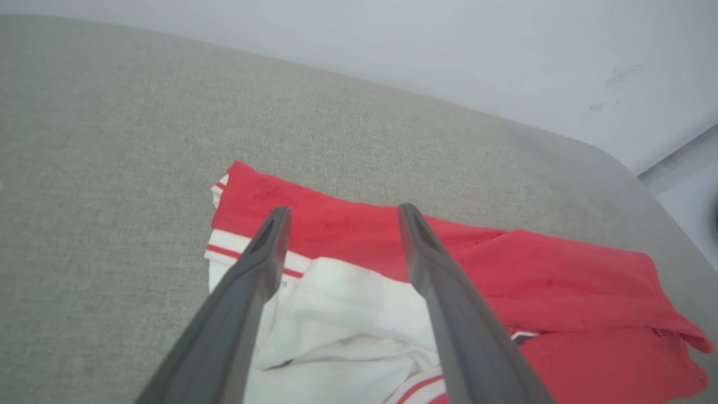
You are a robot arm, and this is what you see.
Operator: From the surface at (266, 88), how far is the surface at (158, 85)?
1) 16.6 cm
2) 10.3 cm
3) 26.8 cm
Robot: 2) 10.3 cm
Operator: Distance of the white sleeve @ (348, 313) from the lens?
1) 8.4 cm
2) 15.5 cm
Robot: 2) 15.5 cm
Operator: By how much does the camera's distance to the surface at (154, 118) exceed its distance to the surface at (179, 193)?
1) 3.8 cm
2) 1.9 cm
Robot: 1) 3.8 cm
